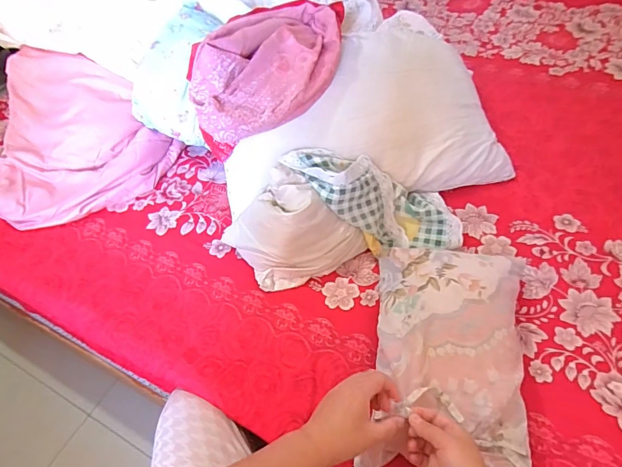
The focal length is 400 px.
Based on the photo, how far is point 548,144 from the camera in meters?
0.976

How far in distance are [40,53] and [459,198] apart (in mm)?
1077

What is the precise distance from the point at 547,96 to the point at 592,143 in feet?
0.656

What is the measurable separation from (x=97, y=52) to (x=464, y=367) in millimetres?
1071

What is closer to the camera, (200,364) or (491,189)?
(200,364)

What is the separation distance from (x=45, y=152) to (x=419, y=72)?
87.6 centimetres

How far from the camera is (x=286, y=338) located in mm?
717

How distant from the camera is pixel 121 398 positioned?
117.1 centimetres

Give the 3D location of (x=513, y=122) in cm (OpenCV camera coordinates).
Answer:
(52.6, -28.8, 104.6)

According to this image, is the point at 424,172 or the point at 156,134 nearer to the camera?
the point at 424,172

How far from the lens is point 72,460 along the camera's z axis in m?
1.088

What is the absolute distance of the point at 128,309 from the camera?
30.26 inches

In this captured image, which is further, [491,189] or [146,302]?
[491,189]

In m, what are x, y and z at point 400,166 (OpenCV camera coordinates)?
(0.187, -0.141, 0.842)

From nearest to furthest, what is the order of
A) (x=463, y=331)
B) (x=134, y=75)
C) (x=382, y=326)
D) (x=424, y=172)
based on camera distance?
(x=463, y=331)
(x=382, y=326)
(x=424, y=172)
(x=134, y=75)

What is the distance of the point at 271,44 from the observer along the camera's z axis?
2.561ft

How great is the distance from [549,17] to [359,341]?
130.0 cm

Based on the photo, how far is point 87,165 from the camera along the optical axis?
0.935 meters

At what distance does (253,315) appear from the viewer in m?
0.753

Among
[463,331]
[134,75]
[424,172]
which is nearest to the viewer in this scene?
[463,331]

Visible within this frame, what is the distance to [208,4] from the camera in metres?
1.043

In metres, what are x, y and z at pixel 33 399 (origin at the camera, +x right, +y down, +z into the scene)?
(-0.815, 0.488, 1.167)

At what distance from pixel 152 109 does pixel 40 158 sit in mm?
279
